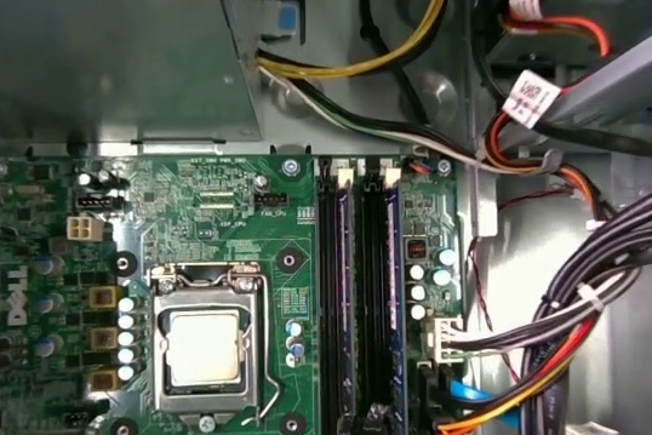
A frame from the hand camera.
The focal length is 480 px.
Query: Is the CPU socket narrow enough to be grasped by fingers that can open only to 8.3 centimeters? Answer yes or no.
Result: Yes.
Query: What camera-frame translation would place the motherboard at [171, 322] exactly where the CPU socket at [211, 325] is (left/right, up/down, forward/back)? No need to be exact.
Result: 2 centimeters right; 0 centimeters down; 0 centimeters forward.
